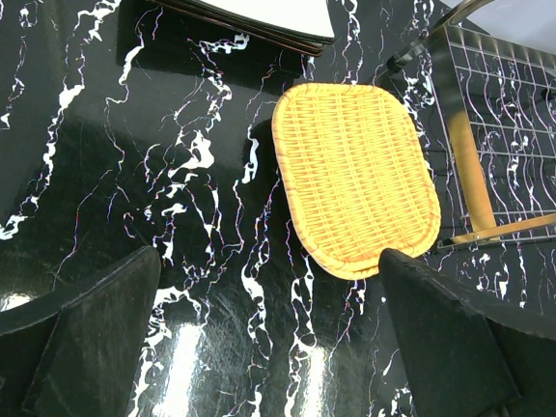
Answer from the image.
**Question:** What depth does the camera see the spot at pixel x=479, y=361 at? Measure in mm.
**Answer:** I'd estimate 79 mm.

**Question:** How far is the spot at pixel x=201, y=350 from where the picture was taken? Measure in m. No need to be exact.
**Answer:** 0.33 m from the camera.

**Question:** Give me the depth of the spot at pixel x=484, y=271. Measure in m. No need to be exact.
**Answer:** Maybe 0.50 m.

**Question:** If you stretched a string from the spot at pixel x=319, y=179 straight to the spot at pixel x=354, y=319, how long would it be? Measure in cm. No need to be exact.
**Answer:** Close to 15 cm.

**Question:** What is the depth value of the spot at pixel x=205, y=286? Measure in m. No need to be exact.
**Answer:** Depth: 0.34 m.

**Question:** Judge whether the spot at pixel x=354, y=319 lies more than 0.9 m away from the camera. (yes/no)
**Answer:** no

